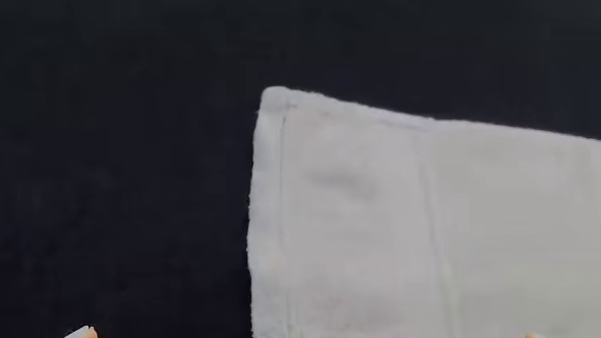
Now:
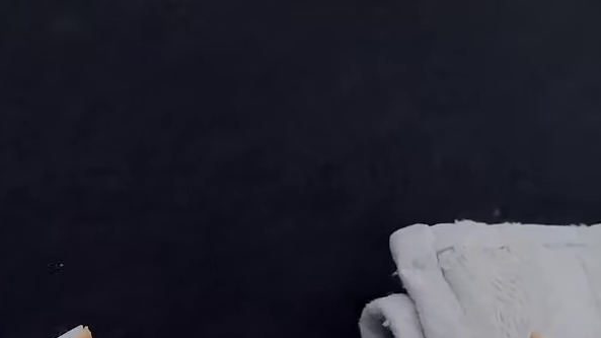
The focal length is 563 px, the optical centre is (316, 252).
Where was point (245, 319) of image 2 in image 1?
out of view
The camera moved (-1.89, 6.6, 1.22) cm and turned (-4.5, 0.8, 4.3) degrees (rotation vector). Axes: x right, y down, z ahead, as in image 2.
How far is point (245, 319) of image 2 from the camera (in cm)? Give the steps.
In image 1: out of view, so can't triangulate
Depth ≈ 17.2 cm
